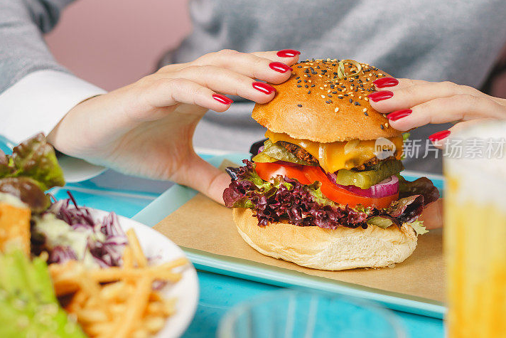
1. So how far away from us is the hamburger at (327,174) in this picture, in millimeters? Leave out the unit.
475
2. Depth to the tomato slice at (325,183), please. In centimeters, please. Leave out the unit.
47.2
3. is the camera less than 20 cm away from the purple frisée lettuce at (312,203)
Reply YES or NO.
NO.
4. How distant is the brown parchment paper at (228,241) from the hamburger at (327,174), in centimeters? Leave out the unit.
7.5
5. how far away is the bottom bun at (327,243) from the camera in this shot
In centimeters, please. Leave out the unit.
44.6
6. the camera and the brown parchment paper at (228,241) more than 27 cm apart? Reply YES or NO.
YES.
